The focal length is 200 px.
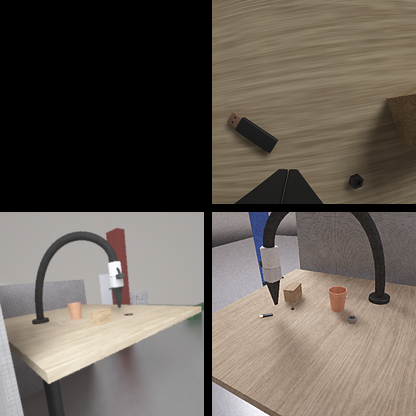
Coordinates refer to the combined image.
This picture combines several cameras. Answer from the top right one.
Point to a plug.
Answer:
(252, 132)

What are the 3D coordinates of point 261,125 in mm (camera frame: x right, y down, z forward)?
(-50, 23, 183)

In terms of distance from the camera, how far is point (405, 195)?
0.603 ft

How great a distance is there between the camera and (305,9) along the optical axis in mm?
189

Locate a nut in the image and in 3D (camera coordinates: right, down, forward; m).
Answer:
(357,184), at (0.044, 0.082, 0.179)

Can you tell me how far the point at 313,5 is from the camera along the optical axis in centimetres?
19.0

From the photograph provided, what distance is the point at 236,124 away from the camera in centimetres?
17.6

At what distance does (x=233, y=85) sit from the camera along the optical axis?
7.22 inches

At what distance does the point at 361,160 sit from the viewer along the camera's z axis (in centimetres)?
18.4

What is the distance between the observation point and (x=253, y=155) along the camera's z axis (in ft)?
0.594

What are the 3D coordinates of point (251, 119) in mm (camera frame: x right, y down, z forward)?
(-61, 17, 182)

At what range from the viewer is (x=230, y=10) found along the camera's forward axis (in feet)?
0.613
